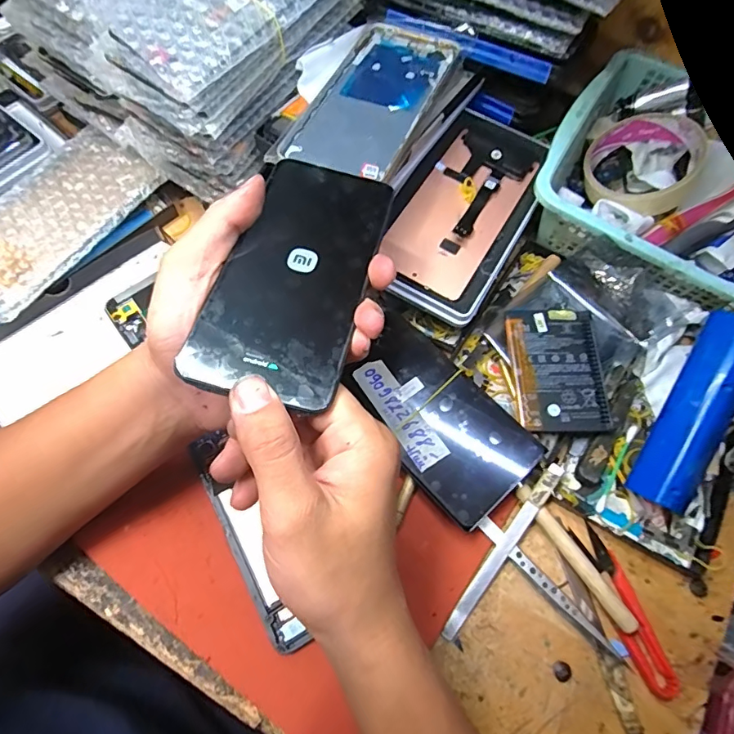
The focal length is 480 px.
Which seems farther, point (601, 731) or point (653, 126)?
point (653, 126)

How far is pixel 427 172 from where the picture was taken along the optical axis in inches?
14.94

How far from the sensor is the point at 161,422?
0.837 feet

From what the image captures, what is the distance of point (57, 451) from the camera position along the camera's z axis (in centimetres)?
25.3

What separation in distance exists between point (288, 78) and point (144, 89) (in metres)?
0.105

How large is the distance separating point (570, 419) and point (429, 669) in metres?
0.189

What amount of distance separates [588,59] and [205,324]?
1.325 ft

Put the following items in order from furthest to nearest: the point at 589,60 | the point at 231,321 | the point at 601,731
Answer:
the point at 589,60
the point at 601,731
the point at 231,321

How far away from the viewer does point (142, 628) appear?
29.6 centimetres

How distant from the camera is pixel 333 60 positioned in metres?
0.366

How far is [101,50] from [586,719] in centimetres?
51.2

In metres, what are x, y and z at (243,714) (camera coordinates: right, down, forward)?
(-0.073, 0.204, 0.281)

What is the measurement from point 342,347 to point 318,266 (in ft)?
0.174

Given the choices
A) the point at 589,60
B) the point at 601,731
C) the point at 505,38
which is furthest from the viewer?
the point at 589,60

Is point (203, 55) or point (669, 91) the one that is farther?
point (669, 91)

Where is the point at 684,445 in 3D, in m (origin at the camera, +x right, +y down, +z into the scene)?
(0.198, 0.049, 0.299)

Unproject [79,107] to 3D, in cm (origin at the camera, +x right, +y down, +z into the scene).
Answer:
(-23.8, -21.5, 39.6)

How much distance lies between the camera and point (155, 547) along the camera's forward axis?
30.8cm

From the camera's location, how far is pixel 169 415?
254 millimetres

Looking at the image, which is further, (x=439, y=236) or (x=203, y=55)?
(x=439, y=236)

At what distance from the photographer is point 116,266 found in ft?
1.259

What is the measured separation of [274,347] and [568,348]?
0.224 metres

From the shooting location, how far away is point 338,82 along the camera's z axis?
350 millimetres
